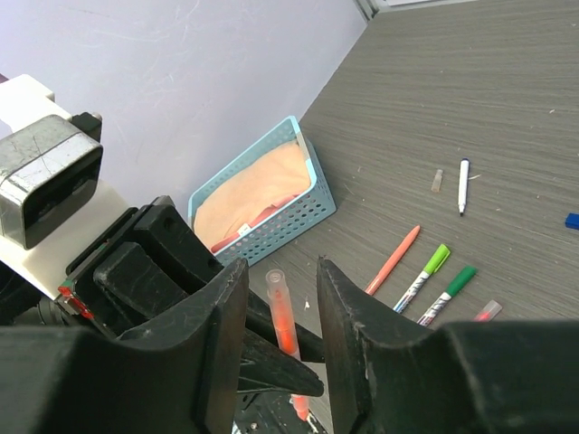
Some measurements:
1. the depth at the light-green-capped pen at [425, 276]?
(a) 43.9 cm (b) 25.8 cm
a
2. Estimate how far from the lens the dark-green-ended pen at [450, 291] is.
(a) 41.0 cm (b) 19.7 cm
a
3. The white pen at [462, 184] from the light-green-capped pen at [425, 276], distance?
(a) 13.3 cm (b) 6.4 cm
a
